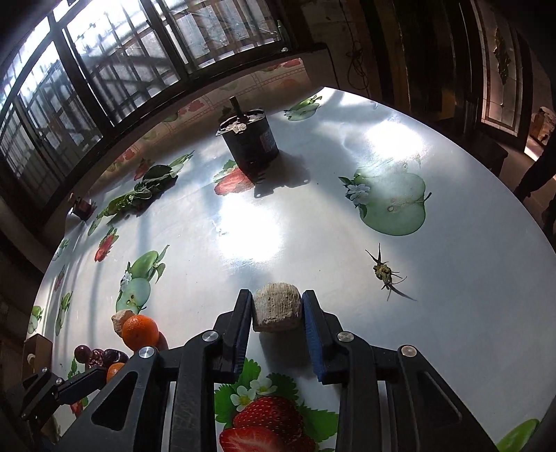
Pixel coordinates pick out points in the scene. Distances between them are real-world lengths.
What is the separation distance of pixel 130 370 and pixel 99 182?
72.0 cm

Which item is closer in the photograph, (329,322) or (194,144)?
(329,322)

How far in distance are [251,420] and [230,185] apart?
0.755 feet

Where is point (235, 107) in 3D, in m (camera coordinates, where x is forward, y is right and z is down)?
(0.218, -0.047, -0.158)

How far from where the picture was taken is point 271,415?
8.9cm

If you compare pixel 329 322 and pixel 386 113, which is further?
pixel 386 113

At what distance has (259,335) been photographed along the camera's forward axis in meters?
0.12

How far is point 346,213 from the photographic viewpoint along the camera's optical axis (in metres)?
0.16

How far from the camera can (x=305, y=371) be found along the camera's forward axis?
3.96 inches

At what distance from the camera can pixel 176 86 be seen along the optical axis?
0.87 metres

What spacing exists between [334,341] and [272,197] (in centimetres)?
15.2

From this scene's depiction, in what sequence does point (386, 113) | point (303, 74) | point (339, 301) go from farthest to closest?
point (303, 74) > point (386, 113) > point (339, 301)

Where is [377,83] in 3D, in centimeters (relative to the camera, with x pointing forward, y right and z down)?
(86.7, 58.6, -89.2)

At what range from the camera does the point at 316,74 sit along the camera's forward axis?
2.883 feet

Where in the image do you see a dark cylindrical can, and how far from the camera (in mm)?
(248, 141), 220 mm

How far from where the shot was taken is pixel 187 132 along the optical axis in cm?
43.9

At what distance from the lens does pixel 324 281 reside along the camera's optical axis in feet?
0.43

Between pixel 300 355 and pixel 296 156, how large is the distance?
0.21m

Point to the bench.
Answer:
(451, 330)
